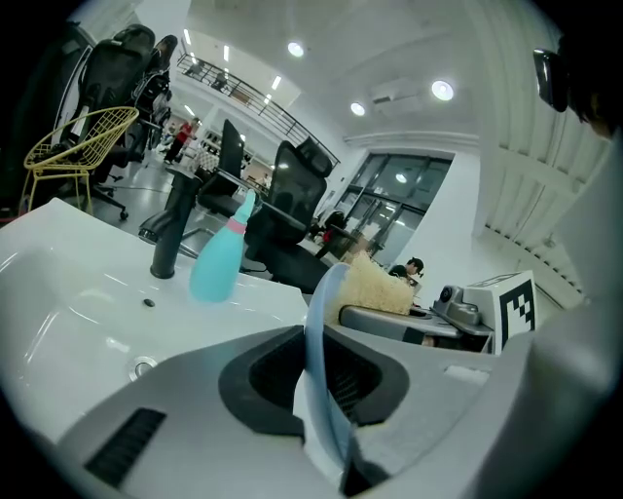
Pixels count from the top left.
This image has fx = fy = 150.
<question>Checking: how far is point 255,265 from point 271,153?
Options: 5.01 metres | 16.45 metres | 2.77 metres | 9.08 metres</question>
<answer>5.01 metres</answer>
<question>Tell me the distance between point 364,162 and point 333,125.
Options: 3.26 metres | 1.85 metres</question>
<answer>1.85 metres</answer>
<question>How far is point 271,153 from me, looking through this camera?
Options: 4.33 metres | 7.69 metres</question>
<answer>4.33 metres</answer>
<question>Point 375,155 or point 421,145: which one is nearer the camera?
Options: point 421,145 | point 375,155</question>
<answer>point 421,145</answer>
